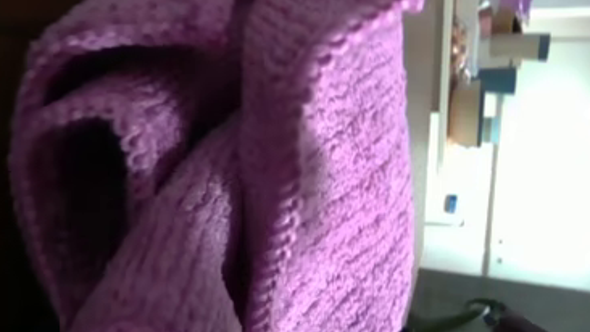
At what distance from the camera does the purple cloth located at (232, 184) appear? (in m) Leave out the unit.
0.08

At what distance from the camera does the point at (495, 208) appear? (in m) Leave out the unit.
3.54

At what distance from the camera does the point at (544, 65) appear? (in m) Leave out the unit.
3.12

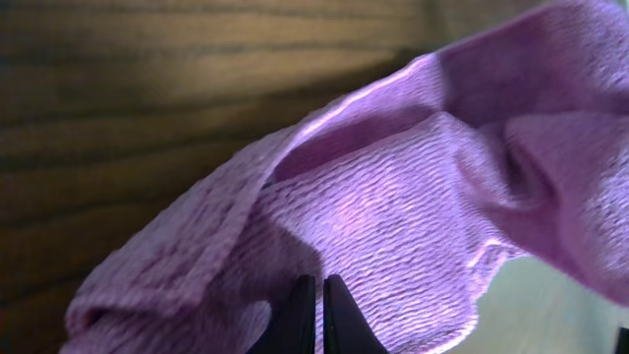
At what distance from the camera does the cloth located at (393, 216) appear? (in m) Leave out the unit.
0.11

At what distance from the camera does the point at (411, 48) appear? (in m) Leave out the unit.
0.16

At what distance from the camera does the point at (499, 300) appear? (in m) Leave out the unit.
0.21

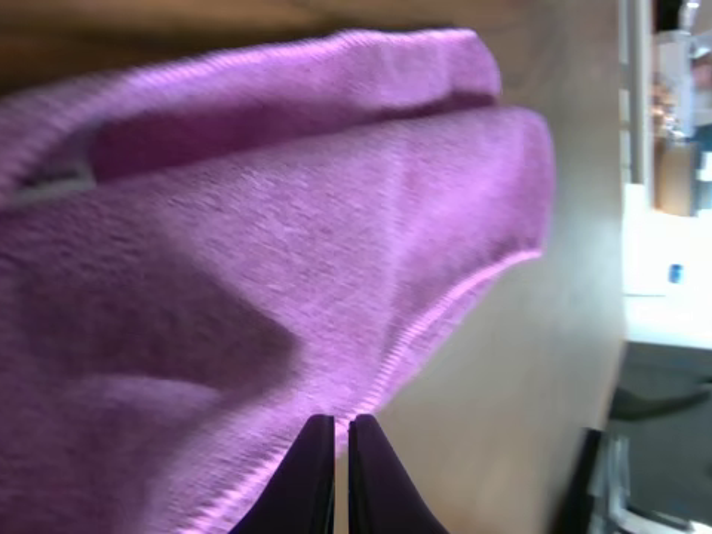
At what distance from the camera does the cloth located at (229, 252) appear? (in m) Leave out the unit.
0.11

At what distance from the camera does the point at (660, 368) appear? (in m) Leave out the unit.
3.27

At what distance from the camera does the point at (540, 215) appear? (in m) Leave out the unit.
0.27

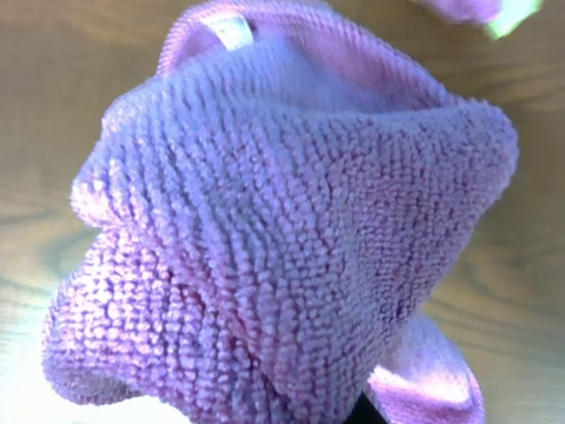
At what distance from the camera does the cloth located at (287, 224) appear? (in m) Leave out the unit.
0.07

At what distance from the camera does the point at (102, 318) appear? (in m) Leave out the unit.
0.06

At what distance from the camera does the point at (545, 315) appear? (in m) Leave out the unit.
0.38

